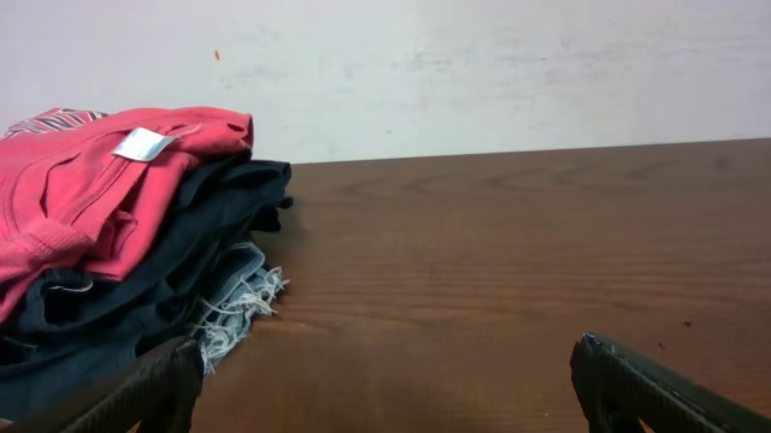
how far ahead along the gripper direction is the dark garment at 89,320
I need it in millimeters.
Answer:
87 mm
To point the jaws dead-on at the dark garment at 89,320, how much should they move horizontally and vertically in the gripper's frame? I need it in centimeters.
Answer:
15.6 cm left; 6.6 cm down
